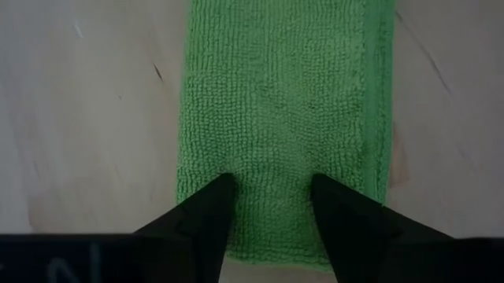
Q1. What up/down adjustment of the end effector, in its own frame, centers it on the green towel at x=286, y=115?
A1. 0.030 m up

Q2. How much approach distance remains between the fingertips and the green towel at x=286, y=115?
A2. 0.010 m

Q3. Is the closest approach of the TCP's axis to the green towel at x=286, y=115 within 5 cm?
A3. yes

